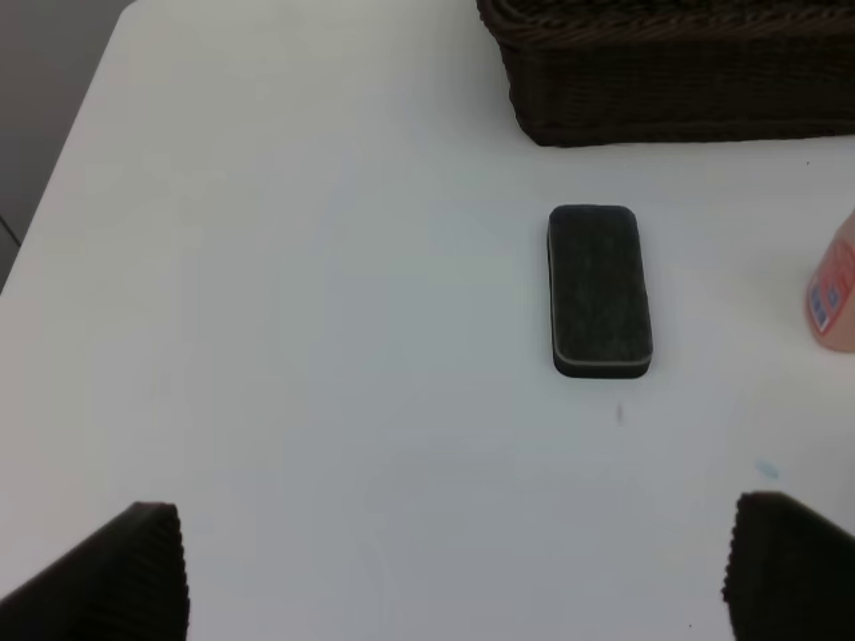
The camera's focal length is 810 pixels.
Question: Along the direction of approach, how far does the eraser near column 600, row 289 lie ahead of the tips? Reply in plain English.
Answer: Approximately 30.9 cm.

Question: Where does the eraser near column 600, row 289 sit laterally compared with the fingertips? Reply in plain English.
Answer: Should be 8.8 cm to the right.

